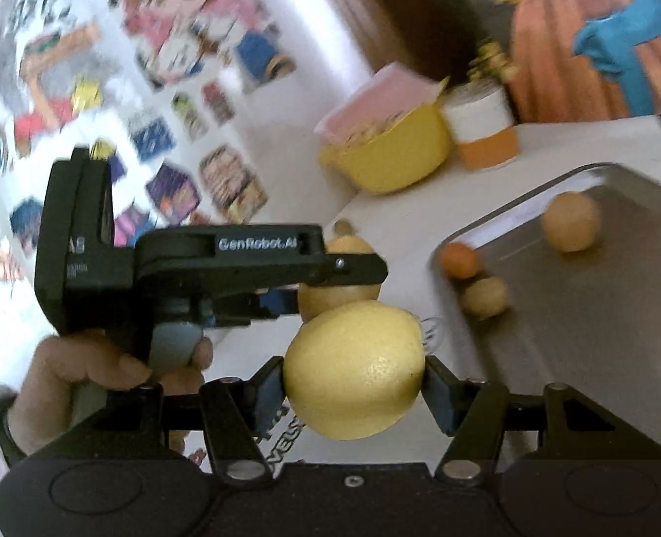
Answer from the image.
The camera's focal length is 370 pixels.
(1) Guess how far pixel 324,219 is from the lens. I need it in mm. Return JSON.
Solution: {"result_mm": 556}
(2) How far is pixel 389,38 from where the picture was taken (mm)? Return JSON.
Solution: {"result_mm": 510}
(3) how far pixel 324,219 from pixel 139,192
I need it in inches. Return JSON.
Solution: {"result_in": 11.2}
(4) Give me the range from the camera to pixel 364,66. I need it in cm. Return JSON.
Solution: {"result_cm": 57.0}
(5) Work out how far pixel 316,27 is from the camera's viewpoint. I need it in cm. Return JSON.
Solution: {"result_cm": 55.9}
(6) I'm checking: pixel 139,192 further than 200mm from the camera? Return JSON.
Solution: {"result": true}
